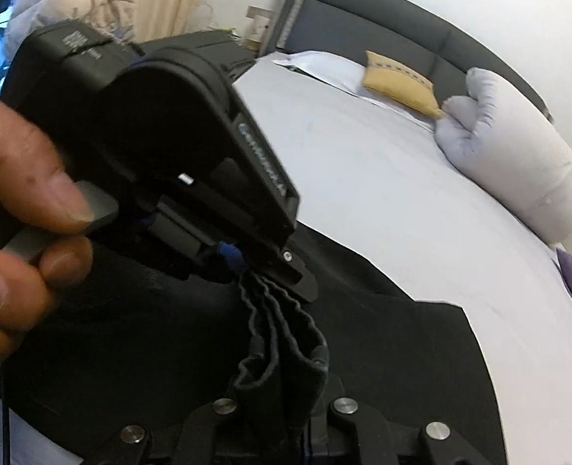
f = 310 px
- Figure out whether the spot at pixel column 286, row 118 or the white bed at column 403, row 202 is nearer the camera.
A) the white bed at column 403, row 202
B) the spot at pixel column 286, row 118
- A
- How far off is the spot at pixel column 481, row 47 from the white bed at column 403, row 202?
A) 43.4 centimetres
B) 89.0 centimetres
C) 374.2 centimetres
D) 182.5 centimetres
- D
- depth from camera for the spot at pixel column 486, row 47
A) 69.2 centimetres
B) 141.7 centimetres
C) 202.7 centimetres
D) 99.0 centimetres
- B
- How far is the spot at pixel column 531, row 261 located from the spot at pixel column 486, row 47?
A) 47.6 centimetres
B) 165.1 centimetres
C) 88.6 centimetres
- B
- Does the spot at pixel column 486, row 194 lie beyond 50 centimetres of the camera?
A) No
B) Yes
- B
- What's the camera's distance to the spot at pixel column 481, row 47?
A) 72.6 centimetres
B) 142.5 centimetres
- B
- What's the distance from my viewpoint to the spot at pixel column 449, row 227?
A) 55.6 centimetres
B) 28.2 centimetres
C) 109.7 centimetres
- A
